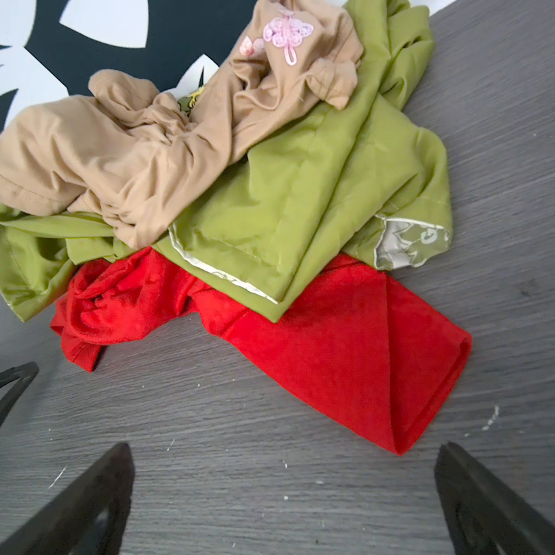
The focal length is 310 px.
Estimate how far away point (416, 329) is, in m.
0.161
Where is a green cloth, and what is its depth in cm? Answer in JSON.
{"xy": [342, 183], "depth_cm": 19.0}
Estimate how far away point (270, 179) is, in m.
0.199
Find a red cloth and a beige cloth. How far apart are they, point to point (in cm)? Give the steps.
Red cloth: pixel (360, 349), depth ≈ 17.0 cm
Beige cloth: pixel (114, 155), depth ≈ 23.4 cm
Gap across the image ≈ 21.0 cm
Depth gap = 23.4 - 17.0 = 6.4 cm
Straight-line distance = sqrt(gap across the image^2 + depth gap^2) = sqrt(21.0^2 + 6.4^2) = 22.0 cm
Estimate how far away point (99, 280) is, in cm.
25.8
